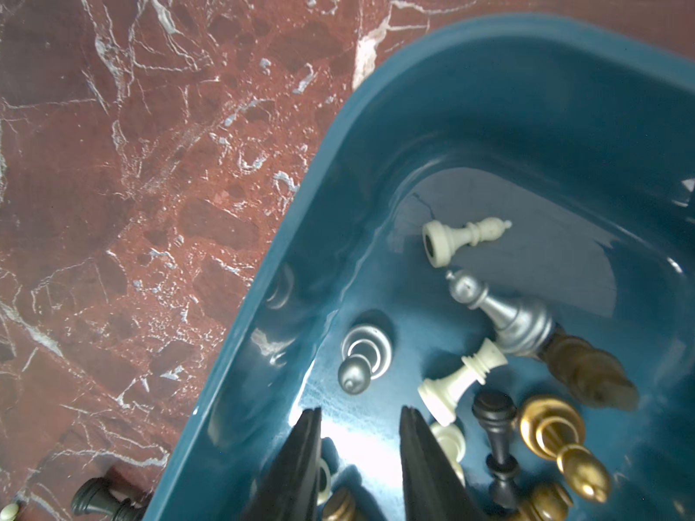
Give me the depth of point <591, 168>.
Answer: 4 inches
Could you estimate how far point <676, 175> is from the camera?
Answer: 3 inches
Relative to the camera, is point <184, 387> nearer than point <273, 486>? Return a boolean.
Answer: false
